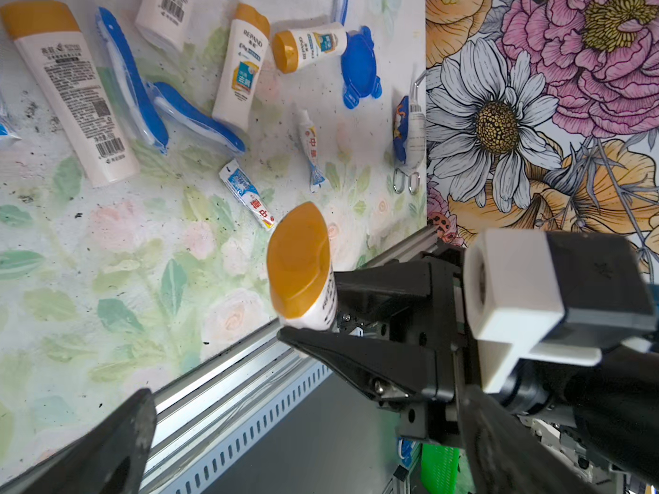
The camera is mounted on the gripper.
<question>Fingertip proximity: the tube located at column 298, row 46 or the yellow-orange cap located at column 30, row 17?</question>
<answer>the yellow-orange cap</answer>
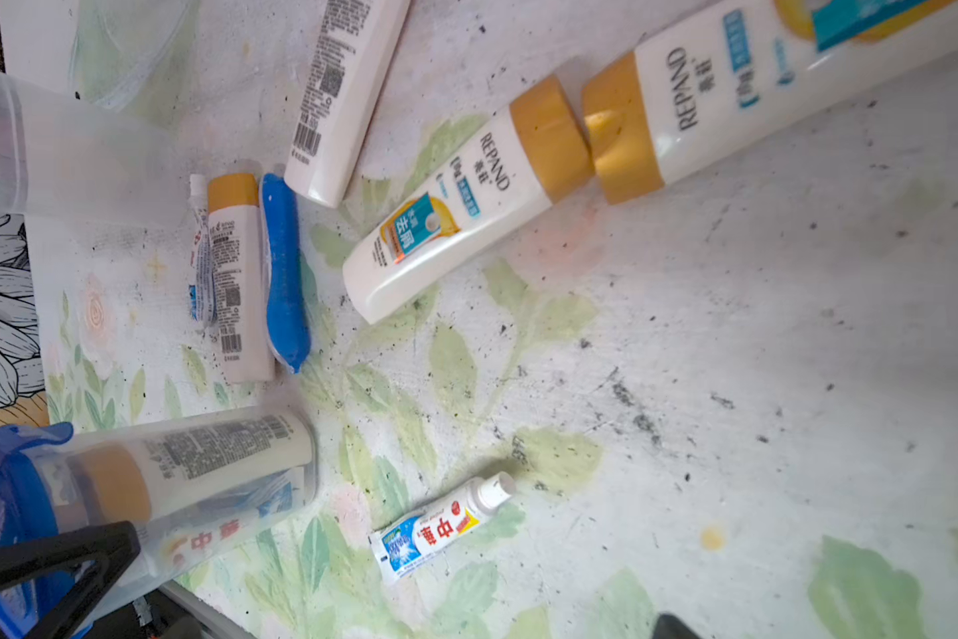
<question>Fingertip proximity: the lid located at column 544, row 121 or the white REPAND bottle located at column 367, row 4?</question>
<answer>the lid</answer>
